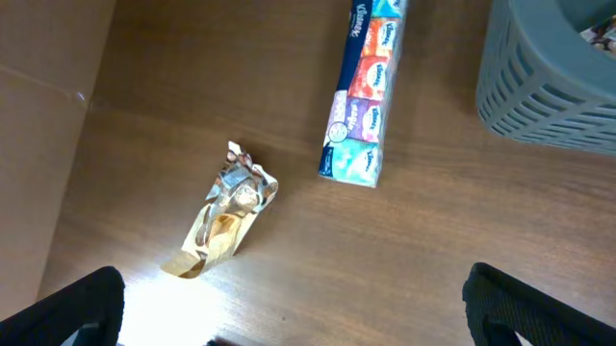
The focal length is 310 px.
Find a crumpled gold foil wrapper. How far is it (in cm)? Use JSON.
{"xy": [223, 223], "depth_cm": 43.9}
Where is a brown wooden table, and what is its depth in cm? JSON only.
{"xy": [405, 259], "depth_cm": 41.6}
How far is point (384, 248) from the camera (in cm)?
42.4
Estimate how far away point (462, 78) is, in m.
0.422
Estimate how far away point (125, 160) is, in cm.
54.7
